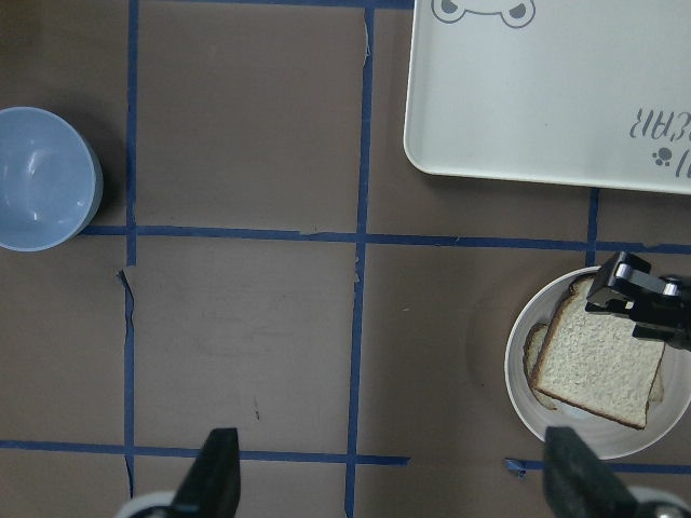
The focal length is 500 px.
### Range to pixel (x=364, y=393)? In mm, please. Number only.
534

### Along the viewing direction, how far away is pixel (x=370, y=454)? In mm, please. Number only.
538

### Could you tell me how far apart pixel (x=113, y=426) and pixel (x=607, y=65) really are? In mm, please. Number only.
639

